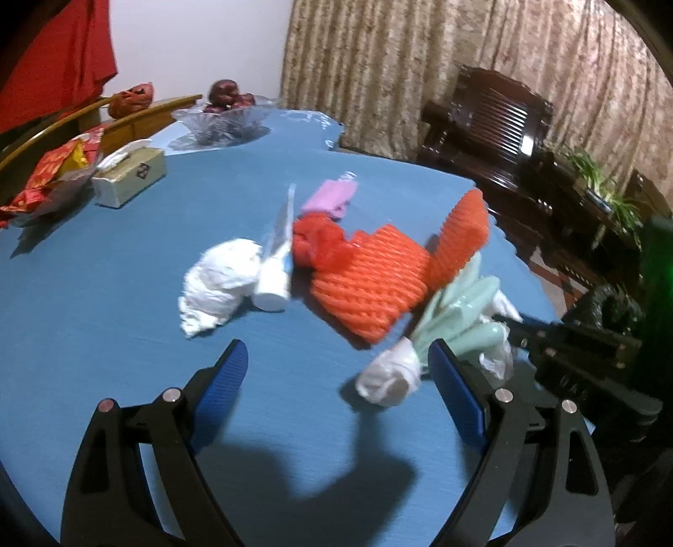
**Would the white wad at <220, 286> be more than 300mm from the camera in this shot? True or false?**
false

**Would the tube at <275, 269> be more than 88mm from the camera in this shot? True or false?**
true

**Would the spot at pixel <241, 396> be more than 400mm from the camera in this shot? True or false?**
false

